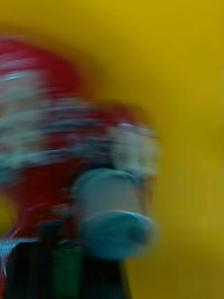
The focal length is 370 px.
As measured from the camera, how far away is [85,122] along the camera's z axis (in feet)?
0.30

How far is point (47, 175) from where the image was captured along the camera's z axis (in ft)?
0.32

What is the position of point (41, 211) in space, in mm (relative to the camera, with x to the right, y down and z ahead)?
(-19, 16, 102)

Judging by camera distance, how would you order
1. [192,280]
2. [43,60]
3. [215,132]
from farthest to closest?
[192,280]
[215,132]
[43,60]

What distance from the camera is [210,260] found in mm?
130

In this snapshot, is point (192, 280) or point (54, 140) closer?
point (54, 140)

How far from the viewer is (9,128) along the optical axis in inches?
3.50

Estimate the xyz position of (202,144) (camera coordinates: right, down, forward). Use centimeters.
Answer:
(2.6, -0.2, 10.9)

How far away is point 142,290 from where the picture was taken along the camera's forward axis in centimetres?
13.2

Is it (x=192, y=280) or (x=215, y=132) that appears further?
(x=192, y=280)

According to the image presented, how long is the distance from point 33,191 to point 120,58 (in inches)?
1.63

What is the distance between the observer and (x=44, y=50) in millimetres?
88

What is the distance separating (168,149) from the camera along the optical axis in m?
0.11

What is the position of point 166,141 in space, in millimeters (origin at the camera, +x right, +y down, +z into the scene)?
(15, -3, 107)

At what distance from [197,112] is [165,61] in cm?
1.8

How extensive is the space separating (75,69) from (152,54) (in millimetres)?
20

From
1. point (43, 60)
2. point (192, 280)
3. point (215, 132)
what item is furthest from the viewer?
point (192, 280)

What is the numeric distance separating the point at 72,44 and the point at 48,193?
0.04 meters

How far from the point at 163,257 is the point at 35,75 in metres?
0.07

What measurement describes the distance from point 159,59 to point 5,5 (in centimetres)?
4.1

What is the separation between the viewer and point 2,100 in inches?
3.39

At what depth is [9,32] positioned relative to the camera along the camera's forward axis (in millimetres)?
86
